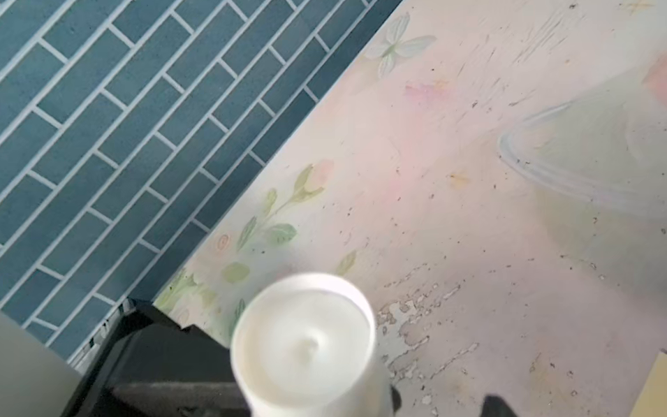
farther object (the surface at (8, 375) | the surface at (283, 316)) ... surface at (8, 375)
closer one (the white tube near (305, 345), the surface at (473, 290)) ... white tube near (305, 345)
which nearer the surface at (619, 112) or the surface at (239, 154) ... surface at (619, 112)
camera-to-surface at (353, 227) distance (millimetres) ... 496
